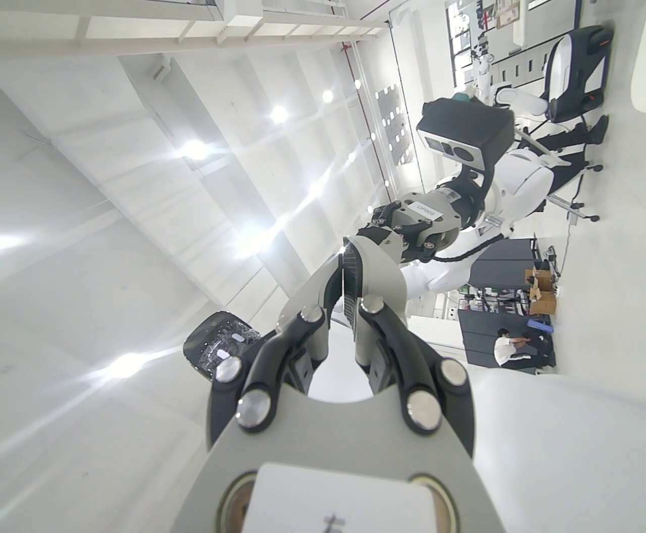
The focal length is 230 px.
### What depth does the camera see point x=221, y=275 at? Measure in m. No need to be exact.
4.5 m

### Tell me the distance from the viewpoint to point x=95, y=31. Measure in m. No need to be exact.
2.6 m

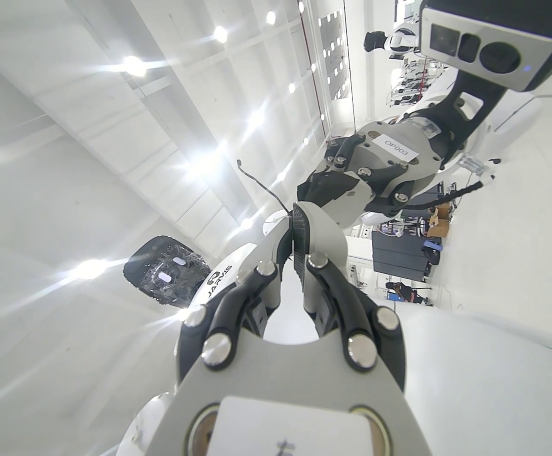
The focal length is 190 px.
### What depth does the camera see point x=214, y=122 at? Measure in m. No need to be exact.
4.7 m

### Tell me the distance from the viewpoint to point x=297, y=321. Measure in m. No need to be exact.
0.3 m

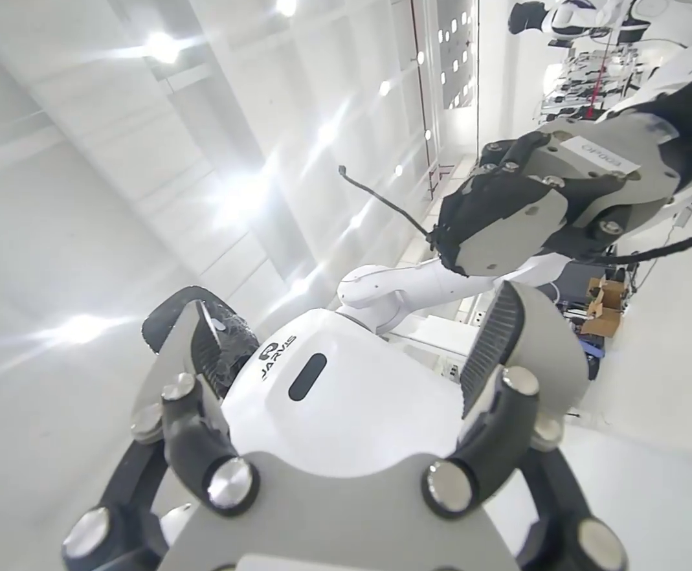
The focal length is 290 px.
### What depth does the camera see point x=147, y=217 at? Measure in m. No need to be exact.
3.7 m

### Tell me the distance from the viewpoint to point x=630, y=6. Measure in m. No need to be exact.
1.8 m

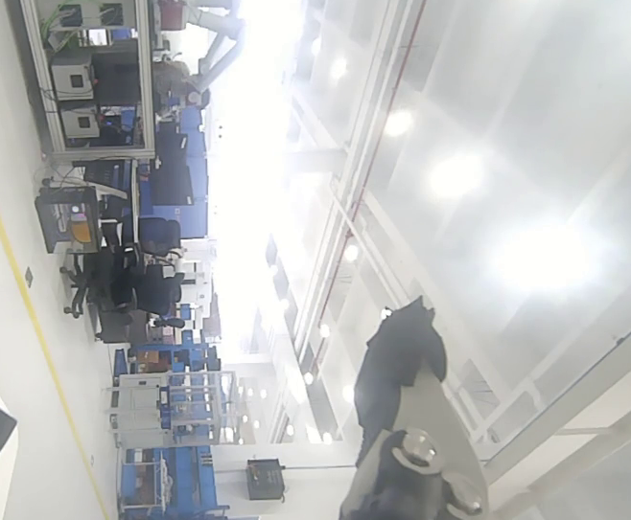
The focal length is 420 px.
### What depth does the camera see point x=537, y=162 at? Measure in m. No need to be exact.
4.0 m

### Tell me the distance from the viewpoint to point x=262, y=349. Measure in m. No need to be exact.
6.9 m

